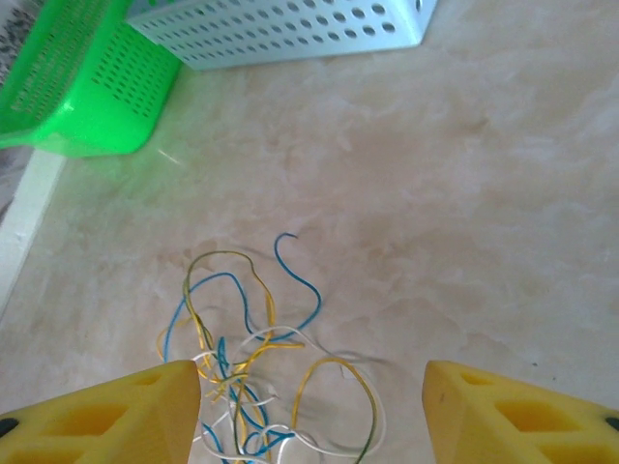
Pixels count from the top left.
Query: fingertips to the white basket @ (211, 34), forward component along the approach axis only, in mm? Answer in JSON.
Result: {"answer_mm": 300}
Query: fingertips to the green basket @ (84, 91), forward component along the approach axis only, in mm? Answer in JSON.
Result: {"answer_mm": 293}
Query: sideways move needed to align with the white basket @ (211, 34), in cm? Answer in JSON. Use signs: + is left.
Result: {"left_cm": 8.4}
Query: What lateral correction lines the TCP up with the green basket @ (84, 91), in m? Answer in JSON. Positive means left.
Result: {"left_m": 0.201}
